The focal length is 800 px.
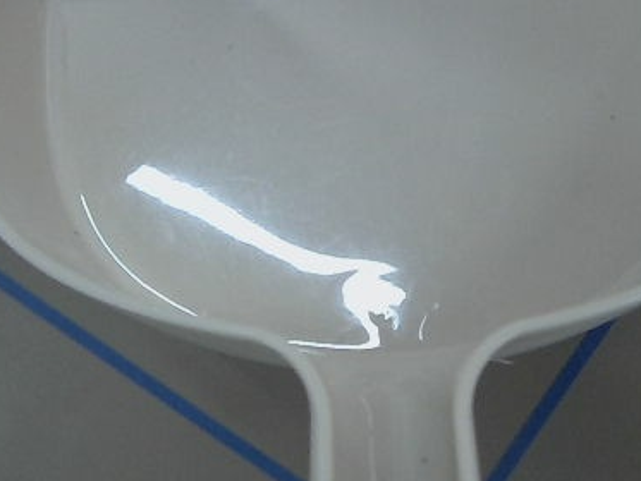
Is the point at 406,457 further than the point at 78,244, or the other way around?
the point at 78,244

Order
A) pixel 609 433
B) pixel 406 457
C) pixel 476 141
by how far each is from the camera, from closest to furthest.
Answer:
pixel 406 457
pixel 476 141
pixel 609 433

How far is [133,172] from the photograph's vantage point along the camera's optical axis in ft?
0.745

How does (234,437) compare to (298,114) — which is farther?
(234,437)

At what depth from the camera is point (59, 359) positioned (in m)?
0.521

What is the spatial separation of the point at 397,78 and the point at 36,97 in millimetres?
103

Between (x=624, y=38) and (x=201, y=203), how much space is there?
13.1 centimetres

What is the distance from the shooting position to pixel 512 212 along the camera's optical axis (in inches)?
8.75

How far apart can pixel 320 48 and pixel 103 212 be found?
3.12 inches

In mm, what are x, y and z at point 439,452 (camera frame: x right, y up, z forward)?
(21, -38, 142)

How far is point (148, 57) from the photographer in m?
0.238

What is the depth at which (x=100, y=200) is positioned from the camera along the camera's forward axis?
223 mm

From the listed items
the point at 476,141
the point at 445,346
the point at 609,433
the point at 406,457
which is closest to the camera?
the point at 406,457

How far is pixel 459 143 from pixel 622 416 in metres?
0.327

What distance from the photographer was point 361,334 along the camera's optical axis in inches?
8.26

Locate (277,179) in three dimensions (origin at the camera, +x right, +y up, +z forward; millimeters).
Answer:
(-12, 17, 228)

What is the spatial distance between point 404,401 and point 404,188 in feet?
0.302

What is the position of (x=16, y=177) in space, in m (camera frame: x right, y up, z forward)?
(-0.076, 0.016, 0.202)

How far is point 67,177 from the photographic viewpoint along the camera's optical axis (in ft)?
0.731

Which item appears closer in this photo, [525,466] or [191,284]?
[191,284]

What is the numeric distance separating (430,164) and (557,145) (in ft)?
0.120

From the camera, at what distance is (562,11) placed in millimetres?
236

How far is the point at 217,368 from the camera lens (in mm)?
511
